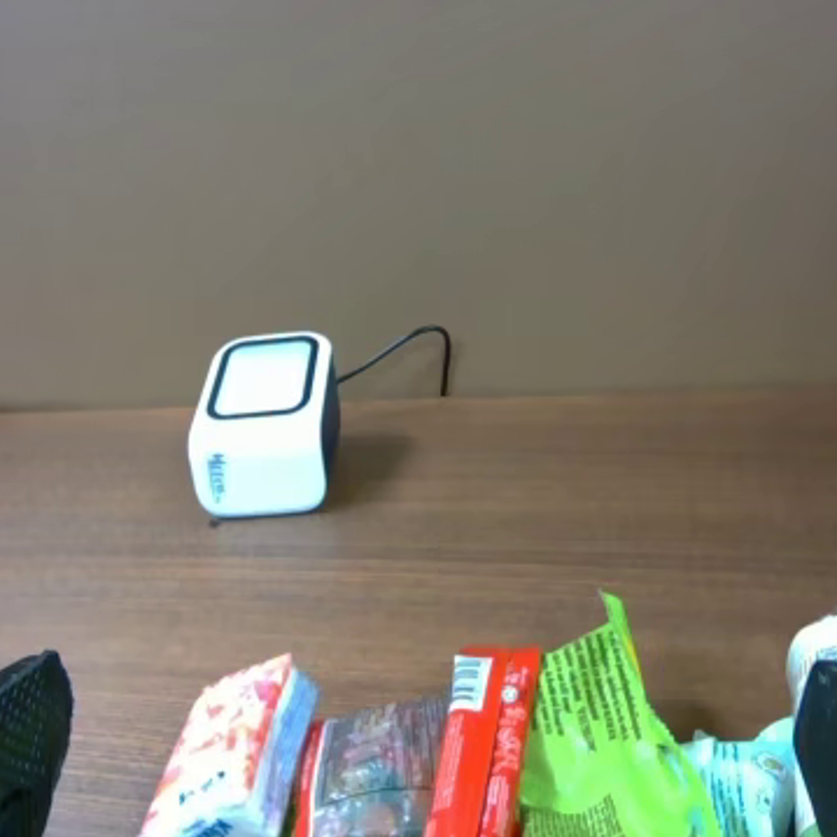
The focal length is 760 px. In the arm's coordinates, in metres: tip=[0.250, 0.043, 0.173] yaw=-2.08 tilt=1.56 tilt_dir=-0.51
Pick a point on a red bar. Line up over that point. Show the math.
Red bar: pixel (483, 744)
Going straight down, the gripper lands: below the picture
Gap right in the picture ≈ 0.001 m
Gap up in the picture ≈ 0.120 m
Picture right, in the arm's axes = (cos(yaw), sin(yaw)) = (cos(-2.08), sin(-2.08)) = (-0.487, -0.873)
Picture up, in the arm's axes = (-sin(yaw), cos(yaw)) = (0.873, -0.487)
Move = gap right × picture right + gap up × picture up = 0.001 × (-0.487, -0.873) + 0.120 × (0.873, -0.487) = (0.104, -0.059) m
Goal = tip + move = (0.250, 0.043) + (0.104, -0.059) = (0.354, -0.016) m
Length of the move = √(0.104² + (-0.059)²) = 0.120 m
Lined up to begin with (within 0.02 m)? 0.120 ≥ 0.02, so no
